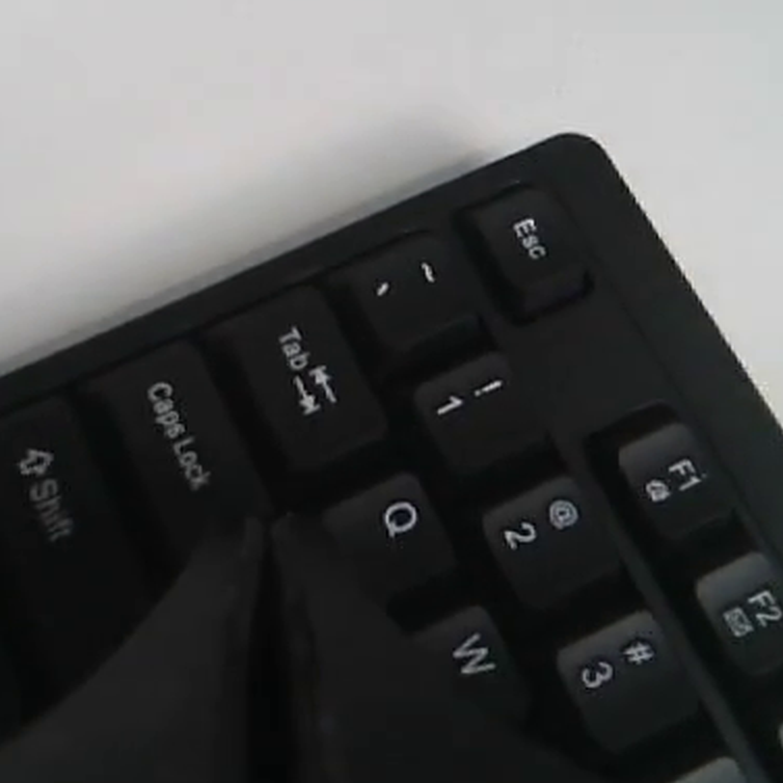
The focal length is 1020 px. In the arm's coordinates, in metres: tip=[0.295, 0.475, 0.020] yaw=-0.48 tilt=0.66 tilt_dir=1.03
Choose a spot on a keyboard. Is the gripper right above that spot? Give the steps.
Keyboard: pixel (487, 379)
Spot straight below the gripper: (250, 651)
Gap right in the picture ≈ 0.030 m
Gap up in the picture ≈ 0.035 m
Picture right, in the arm's axes = (cos(yaw), sin(yaw)) = (cos(-0.48), sin(-0.48)) = (0.887, -0.462)
Picture up, in the arm's axes = (-sin(yaw), cos(yaw)) = (0.462, 0.887)
Move = gap right · picture right + gap up · picture up = 0.030 · (0.887, -0.462) + 0.035 · (0.462, 0.887) = (0.043, 0.017) m
Goal = tip + move = (0.295, 0.475) + (0.043, 0.017) = (0.338, 0.492) m
Distance to move = √(0.043² + 0.017²) = 0.046 m
Lined up (within 0.02 m)? 0.046 ≥ 0.02, so no
